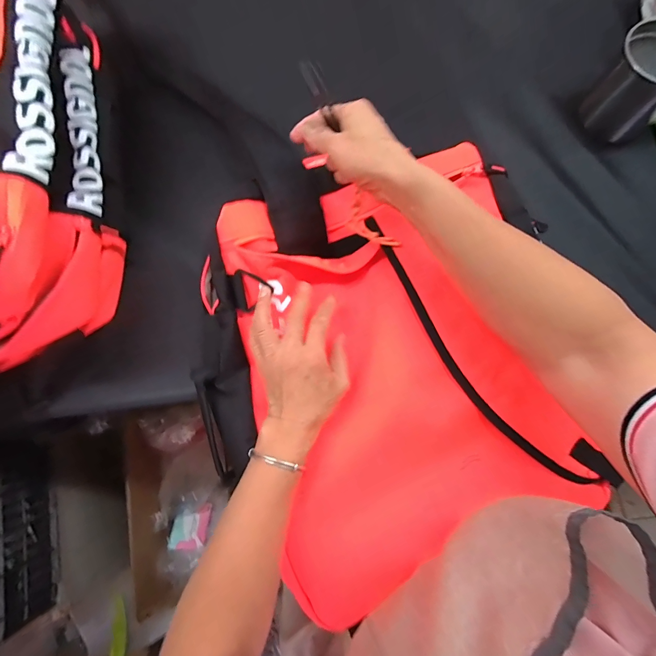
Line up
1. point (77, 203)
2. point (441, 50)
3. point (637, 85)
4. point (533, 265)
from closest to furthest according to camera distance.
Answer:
point (533, 265) < point (77, 203) < point (637, 85) < point (441, 50)

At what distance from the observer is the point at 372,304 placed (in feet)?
1.276

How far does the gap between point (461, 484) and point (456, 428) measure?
0.192 feet

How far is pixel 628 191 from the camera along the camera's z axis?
18.18 inches

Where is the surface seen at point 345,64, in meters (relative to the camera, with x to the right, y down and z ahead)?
(0.033, -0.491, 0.619)

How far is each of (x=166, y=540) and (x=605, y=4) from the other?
1.439m

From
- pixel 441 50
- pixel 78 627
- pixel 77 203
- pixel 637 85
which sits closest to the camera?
pixel 77 203

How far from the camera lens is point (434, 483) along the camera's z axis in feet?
1.203

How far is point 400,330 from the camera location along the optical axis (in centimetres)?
38.3

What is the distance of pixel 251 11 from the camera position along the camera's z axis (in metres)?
0.599

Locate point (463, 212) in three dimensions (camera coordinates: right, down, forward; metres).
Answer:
(0.117, -0.099, 0.287)

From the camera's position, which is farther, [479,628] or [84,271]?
[84,271]

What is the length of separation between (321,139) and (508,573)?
38.9cm

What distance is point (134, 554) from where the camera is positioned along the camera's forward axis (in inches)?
29.59

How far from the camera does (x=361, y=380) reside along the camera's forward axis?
0.388 m

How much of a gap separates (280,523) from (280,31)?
0.790 meters

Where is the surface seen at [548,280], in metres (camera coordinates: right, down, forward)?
(0.179, -0.038, 0.270)

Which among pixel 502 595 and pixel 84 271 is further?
pixel 84 271

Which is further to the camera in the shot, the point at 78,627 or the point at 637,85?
the point at 78,627

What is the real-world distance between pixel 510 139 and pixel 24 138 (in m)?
0.581

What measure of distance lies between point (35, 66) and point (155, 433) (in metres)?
0.703

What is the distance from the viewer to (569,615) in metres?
0.185

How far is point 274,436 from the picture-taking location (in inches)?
12.95
